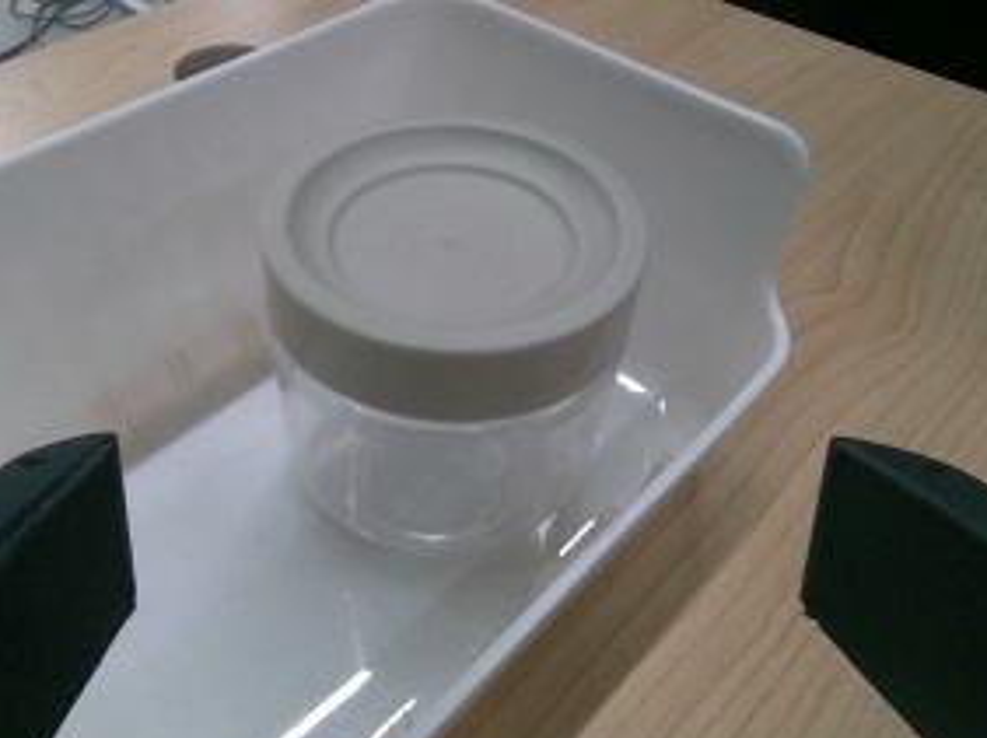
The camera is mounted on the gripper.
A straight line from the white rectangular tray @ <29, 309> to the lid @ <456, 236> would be 0.107 m long.
